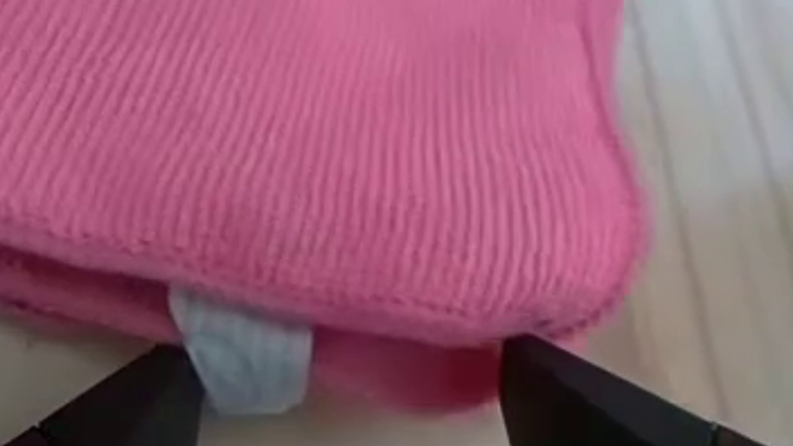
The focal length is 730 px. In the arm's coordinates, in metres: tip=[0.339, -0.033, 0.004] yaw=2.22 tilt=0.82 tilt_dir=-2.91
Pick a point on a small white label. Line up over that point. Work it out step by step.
Small white label: pixel (239, 359)
Where the gripper would land: (363, 360)
Offset right in the picture ~ -0.018 m
Offset up in the picture ~ -0.001 m
Picture right, in the arm's axes = (cos(yaw), sin(yaw)) = (cos(2.22), sin(2.22)) = (-0.605, 0.797)
Picture up, in the arm's axes = (-sin(yaw), cos(yaw)) = (-0.797, -0.605)
Move = offset right * picture right + offset up * picture up = -0.018 * (-0.605, 0.797) + (-0.001) * (-0.797, -0.605) = (0.012, -0.014) m
Goal = tip + move = (0.339, -0.033) + (0.012, -0.014) = (0.351, -0.047) m
Length of the move = sqrt(0.012**2 + (-0.014)**2) = 0.018 m
Lined up before moving (within 0.02 m)? 0.018 < 0.02, so yes
